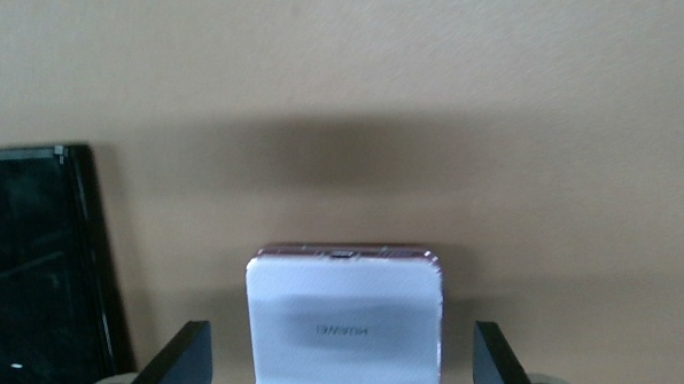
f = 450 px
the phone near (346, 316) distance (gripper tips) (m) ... 0.007
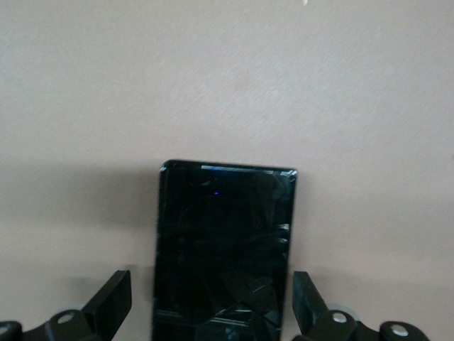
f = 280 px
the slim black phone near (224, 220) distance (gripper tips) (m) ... 0.045
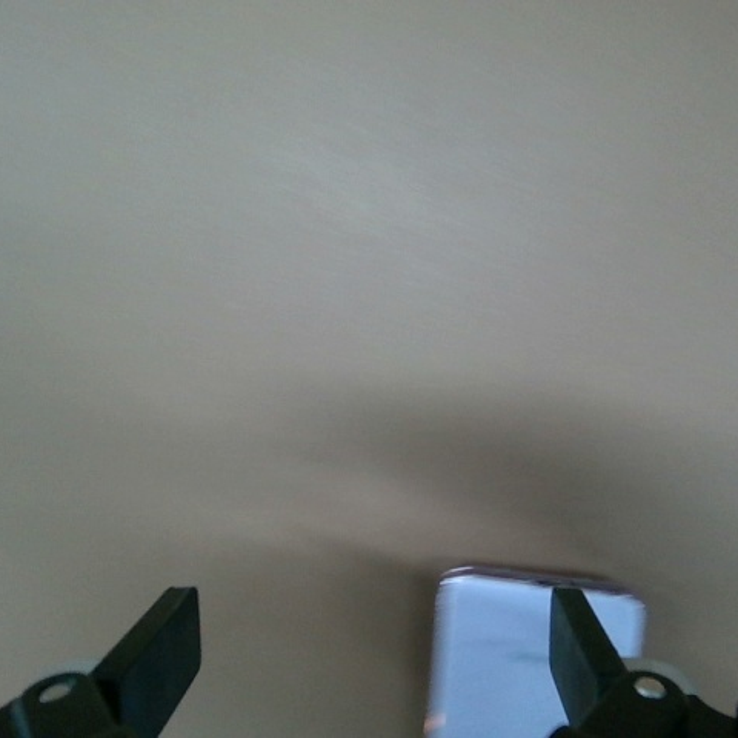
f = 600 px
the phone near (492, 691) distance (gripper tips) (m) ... 0.098
